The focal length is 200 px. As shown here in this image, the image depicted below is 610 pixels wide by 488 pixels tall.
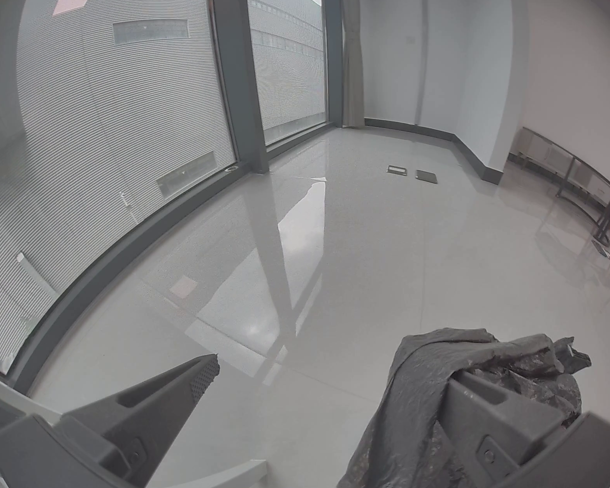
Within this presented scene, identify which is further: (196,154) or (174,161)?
(196,154)

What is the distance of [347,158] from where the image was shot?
1.23m

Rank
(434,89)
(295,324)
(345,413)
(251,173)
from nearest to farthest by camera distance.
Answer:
(345,413)
(295,324)
(251,173)
(434,89)

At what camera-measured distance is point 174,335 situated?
0.40m

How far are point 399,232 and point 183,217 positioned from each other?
82.7 cm

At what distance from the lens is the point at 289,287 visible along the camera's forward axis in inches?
19.63

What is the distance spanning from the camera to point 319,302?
18.11 inches

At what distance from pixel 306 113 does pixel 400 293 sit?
5.749ft

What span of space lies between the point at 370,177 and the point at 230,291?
2.818 feet

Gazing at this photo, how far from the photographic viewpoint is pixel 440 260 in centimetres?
53.9

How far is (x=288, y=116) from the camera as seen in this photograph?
1397 millimetres

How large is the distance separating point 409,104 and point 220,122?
84.28 inches

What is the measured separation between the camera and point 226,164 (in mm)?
1012

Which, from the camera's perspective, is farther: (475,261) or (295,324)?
(475,261)

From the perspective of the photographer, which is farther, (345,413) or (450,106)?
(450,106)

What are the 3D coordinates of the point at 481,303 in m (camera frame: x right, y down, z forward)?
(0.469, 0.151, 0.414)

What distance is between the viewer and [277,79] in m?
1.15

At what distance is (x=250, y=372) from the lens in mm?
342

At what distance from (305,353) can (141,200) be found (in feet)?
2.59

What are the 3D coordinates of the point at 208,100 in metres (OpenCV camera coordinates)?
(-0.449, -0.681, 0.781)

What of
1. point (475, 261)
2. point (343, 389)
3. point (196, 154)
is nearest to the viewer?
point (343, 389)

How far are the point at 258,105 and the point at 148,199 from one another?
66.1cm

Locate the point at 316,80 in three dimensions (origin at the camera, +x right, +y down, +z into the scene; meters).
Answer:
(0.106, -1.561, 1.625)
